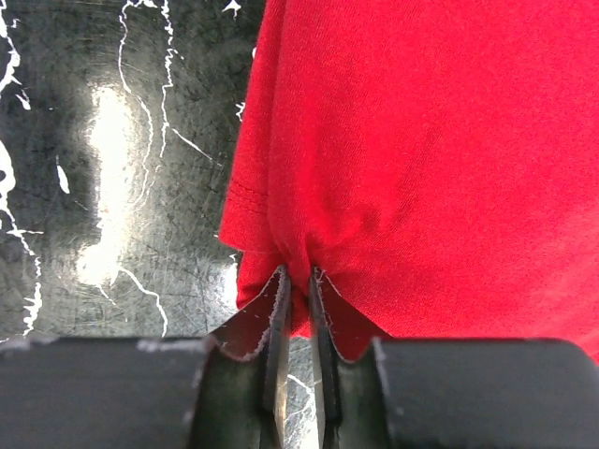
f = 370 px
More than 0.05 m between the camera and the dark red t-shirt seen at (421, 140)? yes
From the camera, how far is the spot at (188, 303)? 0.163 m
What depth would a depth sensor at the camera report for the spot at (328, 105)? 0.124 m
